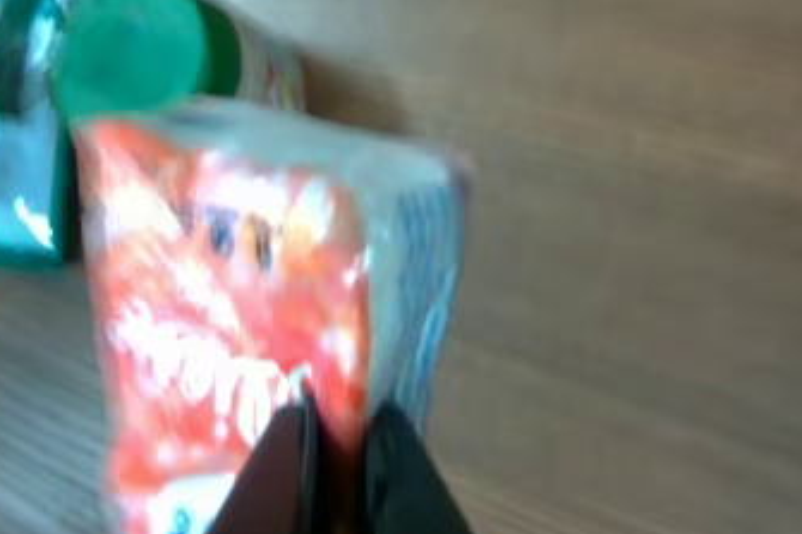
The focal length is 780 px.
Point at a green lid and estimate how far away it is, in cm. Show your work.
Pixel: (149, 41)
Edges: (60, 49), (230, 24)
Size in pixels = √((230 − 60)² + (49 − 24)²) = 172 px
Actual size ≈ 6.2 cm
Distance from the camera = focal length × actual size / size in pixels = 780 × 6.2 / 172 = 28.1 cm
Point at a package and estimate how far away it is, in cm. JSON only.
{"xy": [319, 310], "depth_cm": 9.3}
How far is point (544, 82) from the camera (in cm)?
28.9
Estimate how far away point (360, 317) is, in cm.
9.0
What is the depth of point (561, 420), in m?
0.271
